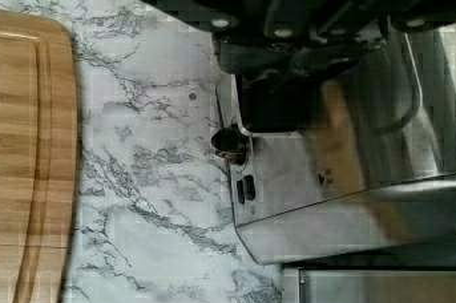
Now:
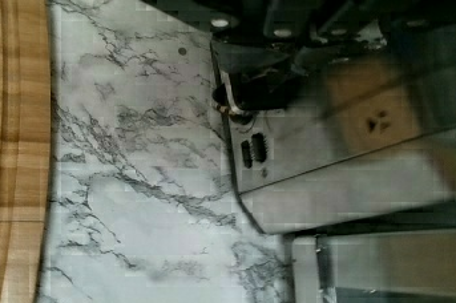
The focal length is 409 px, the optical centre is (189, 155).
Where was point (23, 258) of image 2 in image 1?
[48, 278]
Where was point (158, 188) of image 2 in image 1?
[167, 218]
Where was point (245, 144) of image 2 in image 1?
[239, 183]
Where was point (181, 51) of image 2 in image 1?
[191, 96]
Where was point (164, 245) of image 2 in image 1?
[170, 270]
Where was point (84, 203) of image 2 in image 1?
[102, 232]
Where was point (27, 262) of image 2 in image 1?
[51, 281]
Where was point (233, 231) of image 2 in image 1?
[233, 260]
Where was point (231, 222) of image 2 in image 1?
[232, 251]
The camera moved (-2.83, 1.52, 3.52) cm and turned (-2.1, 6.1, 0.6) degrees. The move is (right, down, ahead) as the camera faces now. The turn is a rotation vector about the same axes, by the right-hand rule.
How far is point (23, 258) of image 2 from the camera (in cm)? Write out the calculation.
Match in image 1: (48, 278)
Lens distortion: small
Without the rotation = (48, 278) rotated by (2.1, -6.1, -0.6) degrees = (0, 269)
Shift in x = 0 − 23 = -23 px
Pixels from centre = 0 − 189 = -189 px
Depth = (focal length × move right − pixels from centre × move ahead) ÷ shift = (409 × (-2.83) − (-189) × 3.52) ÷ (-23) = (-1157.47 − (-665.28)) ÷ (-23) = -492.19 ÷ (-23) = 21.4 cm
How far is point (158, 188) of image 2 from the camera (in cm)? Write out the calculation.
Match in image 1: (167, 218)
Lens distortion: small
Without the rotation = (167, 218) rotated by (2.1, -6.1, -0.6) degrees = (124, 204)
Shift in x = 124 − 158 = -34 px
Pixels from centre = 124 − 189 = -65 px
Depth = (focal length × move right − pixels from centre × move ahead) ÷ shift = (409 × (-2.83) − (-65) × 3.52) ÷ (-34) = (-1157.47 − (-228.8)) ÷ (-34) = -928.67 ÷ (-34) = 27.3 cm
